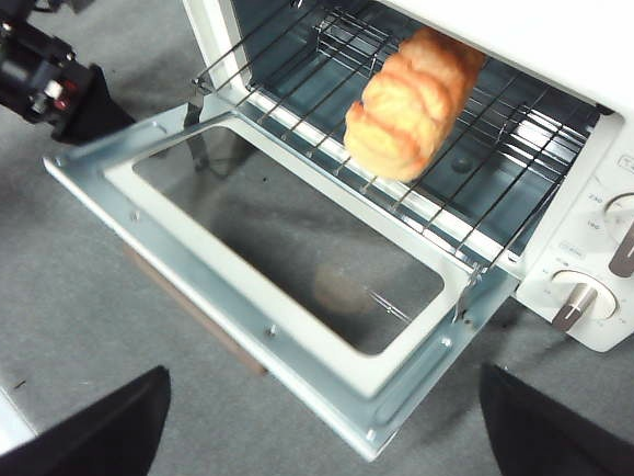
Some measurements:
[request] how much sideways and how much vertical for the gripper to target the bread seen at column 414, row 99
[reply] 55mm to the right, 55mm up
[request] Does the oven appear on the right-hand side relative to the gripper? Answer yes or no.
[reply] yes
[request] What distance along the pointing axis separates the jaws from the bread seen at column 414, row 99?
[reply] about 217mm
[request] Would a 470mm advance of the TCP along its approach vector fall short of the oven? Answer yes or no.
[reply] no
